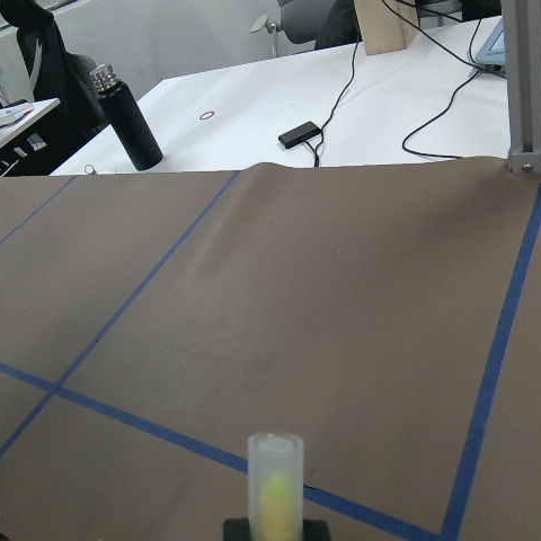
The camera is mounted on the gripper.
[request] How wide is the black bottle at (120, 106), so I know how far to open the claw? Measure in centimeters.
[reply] Probably around 6.8 cm.
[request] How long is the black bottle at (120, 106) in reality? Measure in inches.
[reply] About 9.0 in.
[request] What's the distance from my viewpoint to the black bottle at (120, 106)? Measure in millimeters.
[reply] The camera is 1089 mm from the black bottle at (120, 106).
